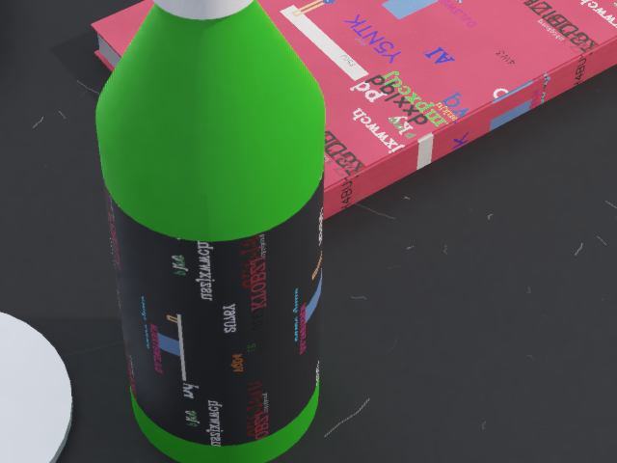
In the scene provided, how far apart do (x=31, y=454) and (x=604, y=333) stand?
209 mm

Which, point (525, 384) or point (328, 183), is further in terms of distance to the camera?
point (328, 183)

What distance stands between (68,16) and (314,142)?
0.28 metres

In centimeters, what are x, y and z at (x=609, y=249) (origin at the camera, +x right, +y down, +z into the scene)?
(11.5, 0.7, 59.3)

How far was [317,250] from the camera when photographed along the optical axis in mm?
475

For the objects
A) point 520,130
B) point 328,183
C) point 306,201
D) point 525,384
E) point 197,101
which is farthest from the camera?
point 520,130

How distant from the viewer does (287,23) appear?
2.143ft

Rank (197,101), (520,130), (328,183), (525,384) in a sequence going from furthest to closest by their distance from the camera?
1. (520,130)
2. (328,183)
3. (525,384)
4. (197,101)

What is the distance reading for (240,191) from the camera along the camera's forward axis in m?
0.42

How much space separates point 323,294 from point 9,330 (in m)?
0.12

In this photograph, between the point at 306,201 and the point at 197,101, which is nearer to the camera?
the point at 197,101

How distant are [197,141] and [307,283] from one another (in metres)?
0.08

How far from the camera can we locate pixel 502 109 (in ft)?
2.07

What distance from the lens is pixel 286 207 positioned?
44.0 centimetres

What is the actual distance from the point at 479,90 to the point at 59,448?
0.23m

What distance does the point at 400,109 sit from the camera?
619 mm

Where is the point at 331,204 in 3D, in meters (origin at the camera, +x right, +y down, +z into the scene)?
(0.009, -0.011, 0.598)

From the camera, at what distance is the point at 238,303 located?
46.0 centimetres

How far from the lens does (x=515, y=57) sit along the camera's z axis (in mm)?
641

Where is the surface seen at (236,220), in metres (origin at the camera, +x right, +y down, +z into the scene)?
(-0.020, -0.003, 0.433)

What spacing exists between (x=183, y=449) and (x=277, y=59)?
0.16 meters

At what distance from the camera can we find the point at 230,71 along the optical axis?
412 millimetres

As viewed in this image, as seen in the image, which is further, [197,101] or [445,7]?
[445,7]
